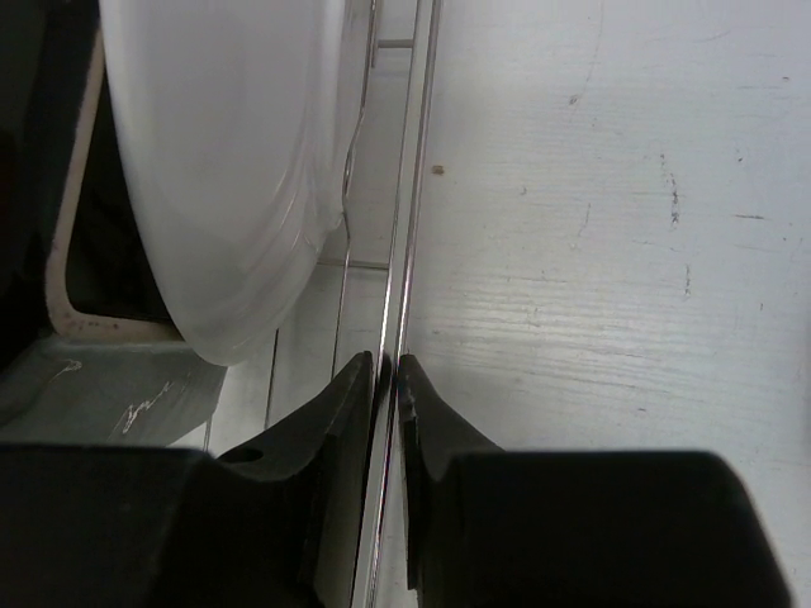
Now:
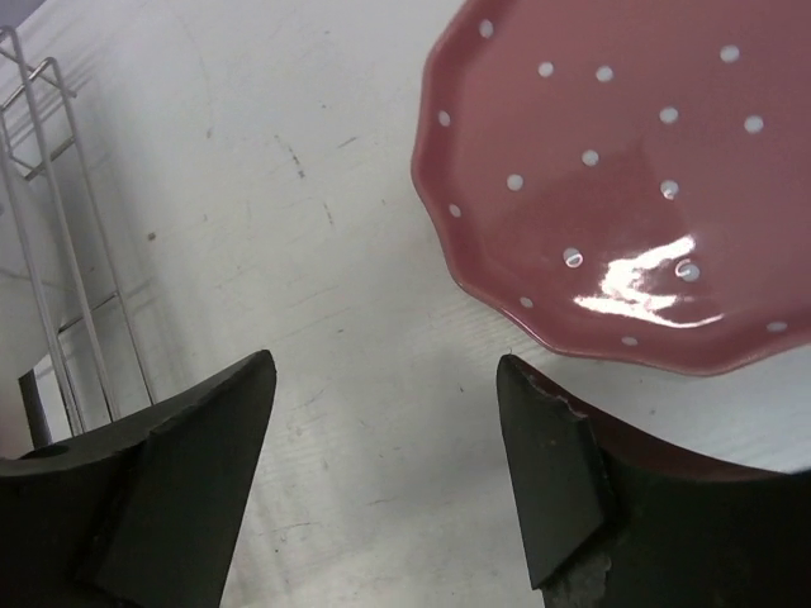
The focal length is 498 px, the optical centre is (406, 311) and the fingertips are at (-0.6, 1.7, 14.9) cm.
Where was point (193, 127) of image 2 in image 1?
[557, 80]
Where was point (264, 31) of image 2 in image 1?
[703, 26]
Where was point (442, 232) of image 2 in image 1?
out of view
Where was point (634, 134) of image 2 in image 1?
out of view
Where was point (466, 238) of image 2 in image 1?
out of view
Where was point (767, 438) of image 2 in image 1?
out of view
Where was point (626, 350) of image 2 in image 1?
out of view
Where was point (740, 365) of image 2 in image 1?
out of view
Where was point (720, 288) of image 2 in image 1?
out of view
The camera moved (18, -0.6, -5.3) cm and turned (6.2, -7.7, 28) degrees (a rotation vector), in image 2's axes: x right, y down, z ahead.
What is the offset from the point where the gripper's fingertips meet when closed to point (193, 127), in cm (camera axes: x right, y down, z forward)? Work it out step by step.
Match in image 1: (557, 80)
Lens distortion: small
Corrected for the turn = (557, 80) rotated by (-6.2, 7.7, -28) degrees = (507, 76)
Shift in x = 507 - 193 = 314 px
Pixels from centre = 507 - 406 = 101 px
Depth = (focal length * move right - pixels from centre * move ahead) / shift = (498 * 18 - 101 * (-5.3)) / 314 = (8964 - (-535.3)) / 314 = 9499.3 / 314 = 30.3 cm
Right of the camera ≈ -13.1 cm
Down from the camera ≈ -11.3 cm
From the fingertips = (right, down, depth) - fingertips = (-13.1, -11.3, 30.3) - (-0.6, 1.7, 14.9) = (-12.5, -13.0, 15.4) cm
Is that point where the fingertips would close? no
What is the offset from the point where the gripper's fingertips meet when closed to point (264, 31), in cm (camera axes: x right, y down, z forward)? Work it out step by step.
Match in image 1: (703, 26)
Lens distortion: small
Corrected for the turn = (703, 26) rotated by (-6.2, 7.7, -28) degrees = (611, -44)
Shift in x = 611 - 264 = 347 px
Pixels from centre = 611 - 406 = 205 px
Depth = (focal length * move right - pixels from centre * move ahead) / shift = (498 * 18 - 205 * (-5.3)) / 347 = (8964 - (-1086.5)) / 347 = 10050.5 / 347 = 29.0 cm
Right of the camera ≈ -8.4 cm
Down from the camera ≈ -16.5 cm
From the fingertips = (right, down, depth) - fingertips = (-8.4, -16.5, 29.0) - (-0.6, 1.7, 14.9) = (-7.8, -18.2, 14.1) cm
Is that point where the fingertips would close? no
